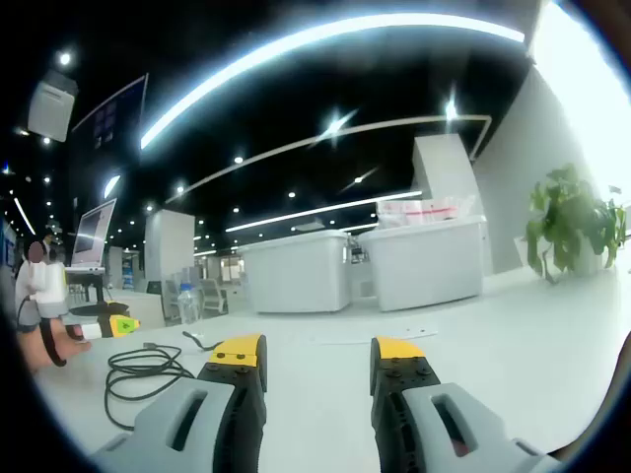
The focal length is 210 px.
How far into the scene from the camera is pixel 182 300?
43.7 centimetres

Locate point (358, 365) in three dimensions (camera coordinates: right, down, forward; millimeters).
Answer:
(50, 191, 266)

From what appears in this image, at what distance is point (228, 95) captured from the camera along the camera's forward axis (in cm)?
192.6

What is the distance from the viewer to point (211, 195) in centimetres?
428.9

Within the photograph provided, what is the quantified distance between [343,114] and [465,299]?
2.726 metres

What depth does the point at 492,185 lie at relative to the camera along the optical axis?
2.586 m

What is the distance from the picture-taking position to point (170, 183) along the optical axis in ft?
10.963

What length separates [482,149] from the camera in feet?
8.708

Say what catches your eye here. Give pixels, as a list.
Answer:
- cable [143,372]

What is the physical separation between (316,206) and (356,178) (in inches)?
51.39

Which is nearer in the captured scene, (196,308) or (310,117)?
(196,308)

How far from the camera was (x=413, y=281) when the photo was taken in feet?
1.820

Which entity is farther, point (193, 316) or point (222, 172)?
point (222, 172)

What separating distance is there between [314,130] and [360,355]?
9.960 ft

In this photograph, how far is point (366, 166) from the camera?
3.809 m

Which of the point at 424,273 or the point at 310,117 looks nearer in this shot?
the point at 424,273

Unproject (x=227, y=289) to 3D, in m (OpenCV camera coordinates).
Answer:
(-1.500, 0.803, 2.898)

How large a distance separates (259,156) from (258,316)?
285.0 centimetres
